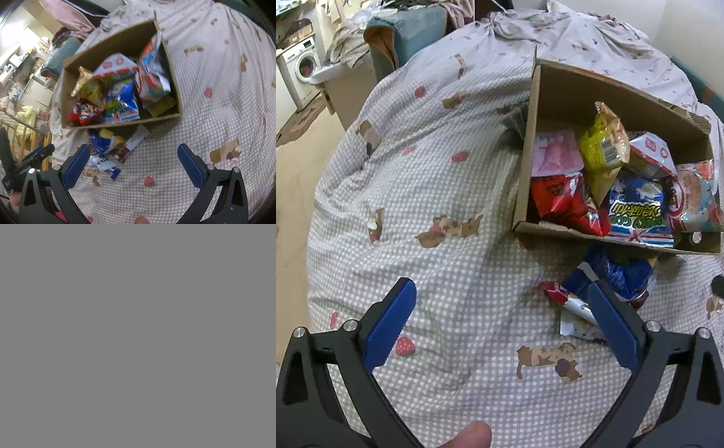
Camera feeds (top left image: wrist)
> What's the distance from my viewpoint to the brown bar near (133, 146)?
0.204 metres
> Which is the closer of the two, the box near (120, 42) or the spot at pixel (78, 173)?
the spot at pixel (78, 173)
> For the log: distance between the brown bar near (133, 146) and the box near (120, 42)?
0.228 metres
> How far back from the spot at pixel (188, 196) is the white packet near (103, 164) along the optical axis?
0.078 metres
